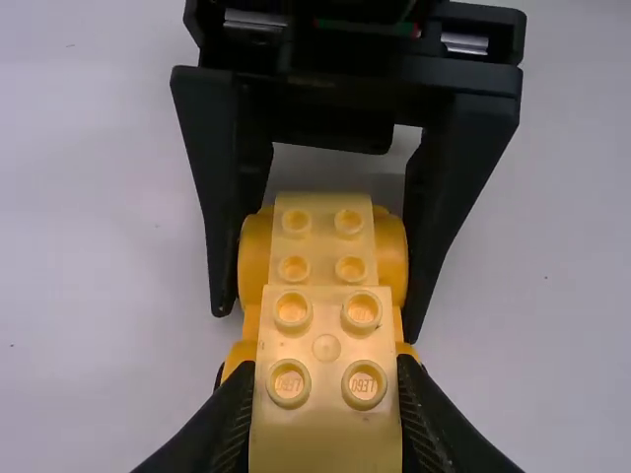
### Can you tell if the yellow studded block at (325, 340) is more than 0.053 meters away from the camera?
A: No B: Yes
B: Yes

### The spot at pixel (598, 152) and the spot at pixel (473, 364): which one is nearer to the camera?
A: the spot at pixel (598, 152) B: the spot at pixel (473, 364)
B: the spot at pixel (473, 364)

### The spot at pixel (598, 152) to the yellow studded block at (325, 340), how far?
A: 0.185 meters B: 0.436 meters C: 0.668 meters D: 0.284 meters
A: 0.185 meters

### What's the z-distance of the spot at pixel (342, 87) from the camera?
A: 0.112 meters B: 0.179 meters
A: 0.112 meters

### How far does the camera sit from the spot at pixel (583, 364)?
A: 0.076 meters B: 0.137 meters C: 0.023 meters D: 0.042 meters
B: 0.137 meters

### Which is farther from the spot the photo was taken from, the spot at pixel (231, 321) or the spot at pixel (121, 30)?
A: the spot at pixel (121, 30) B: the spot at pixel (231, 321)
A: the spot at pixel (121, 30)

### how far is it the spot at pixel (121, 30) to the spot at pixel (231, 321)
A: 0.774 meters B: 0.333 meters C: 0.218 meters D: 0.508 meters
C: 0.218 meters

